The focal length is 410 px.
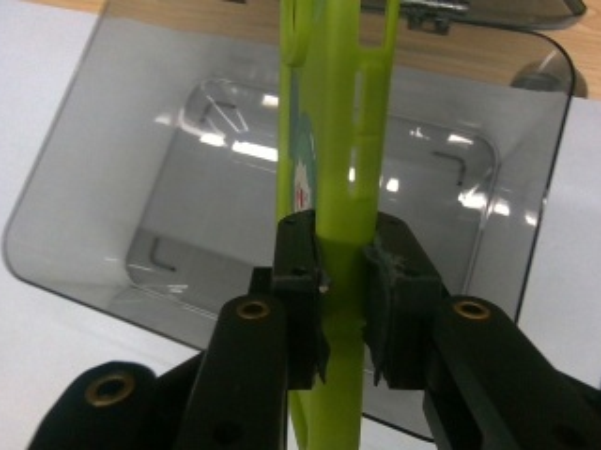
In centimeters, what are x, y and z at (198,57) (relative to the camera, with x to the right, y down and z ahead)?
(-7.3, -12.0, 29.1)

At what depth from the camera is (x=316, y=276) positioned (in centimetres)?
7.8

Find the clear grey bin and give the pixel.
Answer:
(89, 186)

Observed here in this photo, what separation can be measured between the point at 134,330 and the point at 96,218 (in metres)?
0.083

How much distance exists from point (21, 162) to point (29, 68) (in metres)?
0.085

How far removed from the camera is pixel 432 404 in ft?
0.241

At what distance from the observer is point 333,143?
0.085 metres

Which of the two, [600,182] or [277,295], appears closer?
[277,295]

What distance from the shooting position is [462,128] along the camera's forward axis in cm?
26.7

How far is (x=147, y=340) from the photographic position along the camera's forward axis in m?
0.274

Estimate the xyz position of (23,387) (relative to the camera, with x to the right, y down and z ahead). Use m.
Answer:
(-0.195, 0.114, 0.282)

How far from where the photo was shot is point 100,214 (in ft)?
0.823

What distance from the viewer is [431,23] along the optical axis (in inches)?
7.41

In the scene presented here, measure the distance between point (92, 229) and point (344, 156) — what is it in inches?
8.41

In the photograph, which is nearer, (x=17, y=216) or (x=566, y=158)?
(x=17, y=216)

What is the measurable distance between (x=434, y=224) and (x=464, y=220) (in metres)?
0.018

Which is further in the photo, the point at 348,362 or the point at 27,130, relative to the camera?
the point at 27,130

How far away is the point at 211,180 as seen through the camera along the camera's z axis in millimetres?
289
